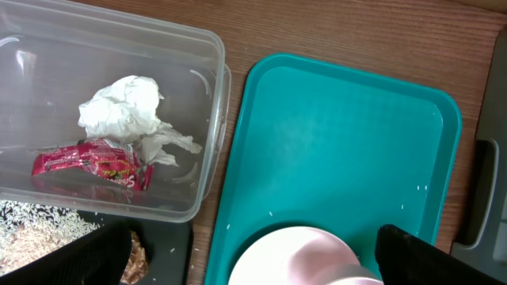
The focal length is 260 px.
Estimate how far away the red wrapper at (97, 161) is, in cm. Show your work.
True size ≈ 12.3 cm
Edges: (42, 153), (151, 169)
Size in pixels = √((151 - 42)² + (169 - 153)²) = 110 px
Depth = focal length · true size / size in pixels = 260 · 12.3 / 110 = 29.1 cm
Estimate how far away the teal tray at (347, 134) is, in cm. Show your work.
True size ≈ 30.5 cm
Edges: (228, 165), (441, 213)
Size in pixels = √((441 - 228)² + (213 - 165)²) = 218 px
Depth = focal length · true size / size in pixels = 260 · 30.5 / 218 = 36.4 cm
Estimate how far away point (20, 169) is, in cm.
32.3
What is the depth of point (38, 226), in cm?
32.9
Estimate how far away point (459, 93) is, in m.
0.369
